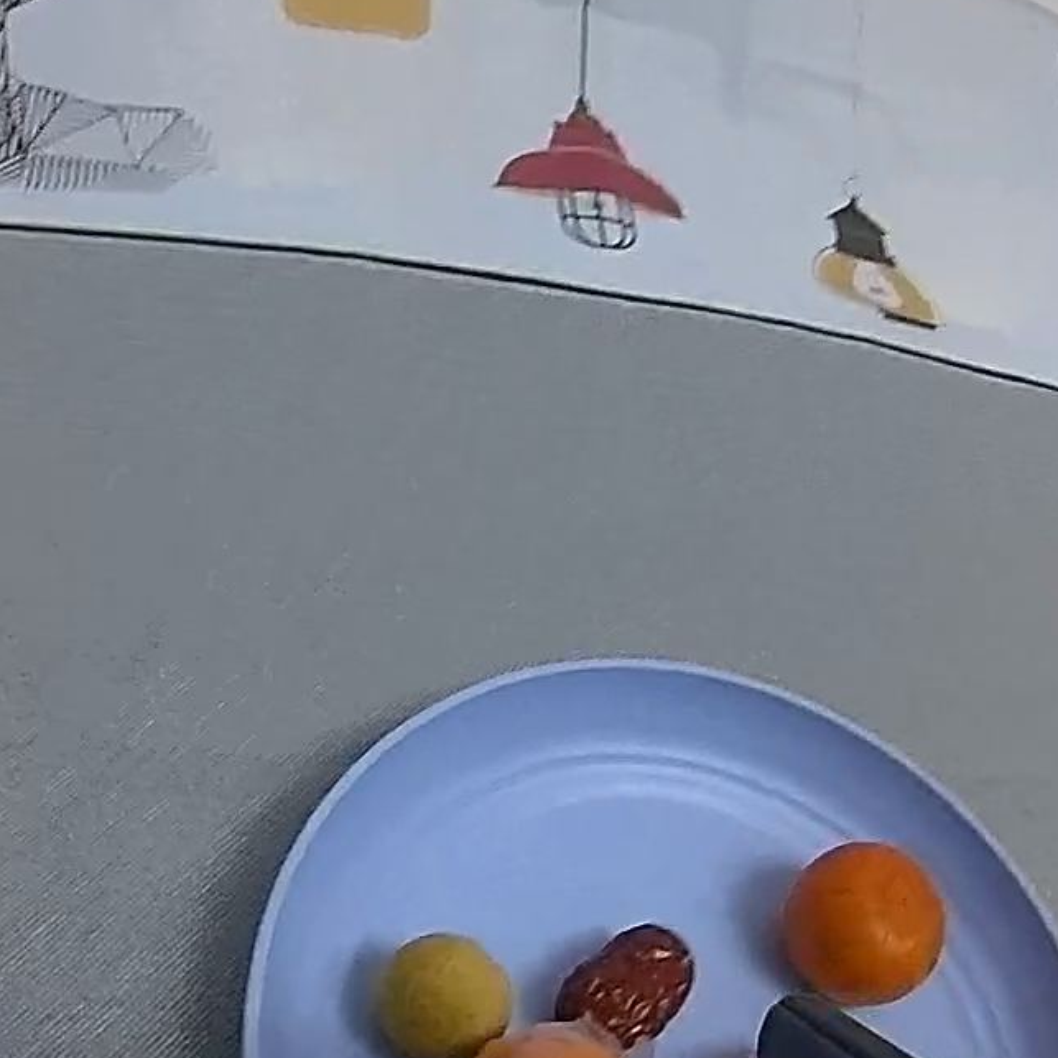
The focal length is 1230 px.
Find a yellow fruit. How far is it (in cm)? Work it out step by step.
Location: (448, 1001)
Edges: (377, 1000), (512, 1000)
Apparent size = 512 - 377 = 135 px
True size ~ 2.5 cm
Distance = focal length * true size / apparent size = 1230 * 2.5 / 135 = 22.8 cm
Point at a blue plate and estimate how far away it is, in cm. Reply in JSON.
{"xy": [556, 807], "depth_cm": 27.7}
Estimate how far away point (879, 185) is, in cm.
50.1
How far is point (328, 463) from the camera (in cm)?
34.3
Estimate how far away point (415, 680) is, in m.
0.301
